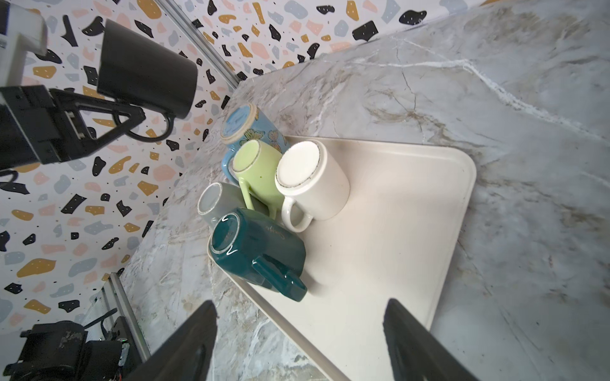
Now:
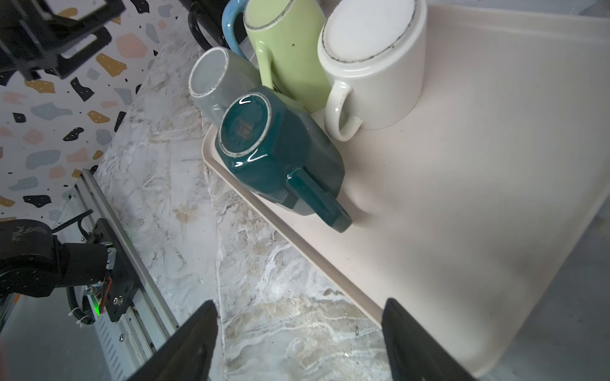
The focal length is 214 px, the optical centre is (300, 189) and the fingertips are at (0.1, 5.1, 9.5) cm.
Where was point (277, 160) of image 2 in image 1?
[244, 252]
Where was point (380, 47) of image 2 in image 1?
[303, 178]
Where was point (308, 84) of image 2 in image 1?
[275, 196]
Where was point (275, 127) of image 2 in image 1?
[242, 232]
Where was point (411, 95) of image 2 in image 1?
[340, 197]
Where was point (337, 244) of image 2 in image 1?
[302, 314]
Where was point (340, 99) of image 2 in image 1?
[288, 208]
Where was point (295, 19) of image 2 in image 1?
[261, 163]
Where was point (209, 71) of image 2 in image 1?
[210, 197]
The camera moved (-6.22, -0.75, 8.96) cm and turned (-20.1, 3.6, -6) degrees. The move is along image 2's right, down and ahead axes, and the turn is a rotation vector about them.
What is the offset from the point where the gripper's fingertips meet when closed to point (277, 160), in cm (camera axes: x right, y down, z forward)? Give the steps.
In image 1: (244, 252)
Lens distortion: small
With the camera's turn undone = (244, 252) rotated by (20.1, -3.6, 6) degrees = (229, 169)
Parallax in x = 229 − 277 = -48 px
Pixels from centre = 229 − 300 = -71 px
Depth = (focal length × move right − pixels from centre × move ahead) ÷ parallax = (214 × (-6.22) − (-71) × 8.96) ÷ (-48) = (-1331.08 − (-636.16)) ÷ (-48) = -694.92 ÷ (-48) = 14.5 cm
Right of the camera ≈ -1.6 cm
Down from the camera ≈ -1.8 cm
Offset = (right, down, depth) − fingertips = (-1.6, -1.8, 14.5) − (0.1, 5.1, 9.5) = (-1.7, -6.9, 5.0) cm
Would the fingertips close on that exact spot? no
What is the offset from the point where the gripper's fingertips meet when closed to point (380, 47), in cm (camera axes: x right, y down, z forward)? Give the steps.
In image 1: (303, 178)
Lens distortion: small
With the camera's turn undone = (303, 178) rotated by (20.1, -3.6, 6) degrees = (295, 98)
Parallax in x = 295 − 380 = -85 px
Pixels from centre = 295 − 300 = -5 px
Depth = (focal length × move right − pixels from centre × move ahead) ÷ parallax = (214 × (-6.22) − (-5) × 8.96) ÷ (-85) = (-1331.08 − (-44.8)) ÷ (-85) = -1286.28 ÷ (-85) = 15.1 cm
Right of the camera ≈ 5.7 cm
Down from the camera ≈ -9.3 cm
Offset = (right, down, depth) − fingertips = (5.7, -9.3, 15.1) − (0.1, 5.1, 9.5) = (5.6, -14.4, 5.6) cm
Would the fingertips close on that exact spot? no
